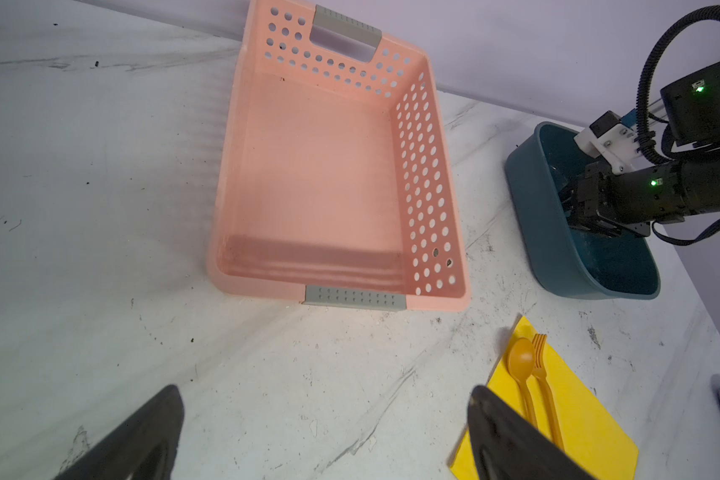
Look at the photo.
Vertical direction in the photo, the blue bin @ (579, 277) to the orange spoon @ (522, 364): down.
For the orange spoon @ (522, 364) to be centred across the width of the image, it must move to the left.
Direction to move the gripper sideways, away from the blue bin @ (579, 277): left.
